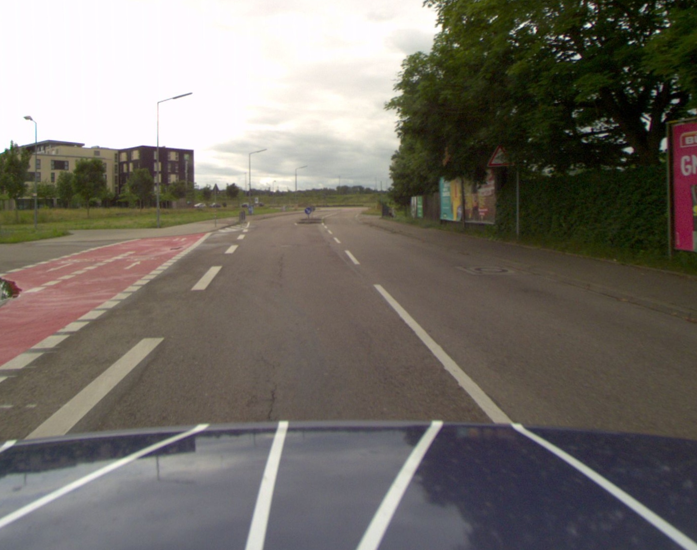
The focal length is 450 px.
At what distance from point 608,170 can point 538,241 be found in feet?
9.51

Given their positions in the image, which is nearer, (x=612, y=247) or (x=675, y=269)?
(x=675, y=269)

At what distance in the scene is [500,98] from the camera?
12717mm

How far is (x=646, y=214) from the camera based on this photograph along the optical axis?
11201mm

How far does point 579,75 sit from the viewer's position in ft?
36.5

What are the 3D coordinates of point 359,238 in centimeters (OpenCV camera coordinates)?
(35, -179, 2206)

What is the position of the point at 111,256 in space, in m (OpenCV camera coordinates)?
(-8.03, -0.56, 14.44)

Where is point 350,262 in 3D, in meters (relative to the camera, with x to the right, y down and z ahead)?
(-0.03, -0.37, 12.56)

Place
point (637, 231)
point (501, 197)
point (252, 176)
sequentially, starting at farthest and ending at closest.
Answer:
point (252, 176) → point (501, 197) → point (637, 231)

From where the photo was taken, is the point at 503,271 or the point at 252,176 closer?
the point at 503,271

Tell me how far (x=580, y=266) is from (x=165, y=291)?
9.43 metres

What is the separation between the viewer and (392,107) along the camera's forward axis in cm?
1383

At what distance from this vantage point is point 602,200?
41.8ft

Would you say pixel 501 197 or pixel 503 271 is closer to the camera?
pixel 503 271

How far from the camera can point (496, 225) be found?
1831 cm

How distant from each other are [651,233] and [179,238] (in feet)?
60.5

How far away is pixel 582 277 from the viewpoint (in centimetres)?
1028

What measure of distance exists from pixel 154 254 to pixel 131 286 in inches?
230

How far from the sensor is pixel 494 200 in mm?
18845

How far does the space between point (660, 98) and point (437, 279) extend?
764 centimetres

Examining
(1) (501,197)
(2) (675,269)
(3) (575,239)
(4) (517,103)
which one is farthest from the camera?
(1) (501,197)

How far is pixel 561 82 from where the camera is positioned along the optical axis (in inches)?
428

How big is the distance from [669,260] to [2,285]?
1452 centimetres
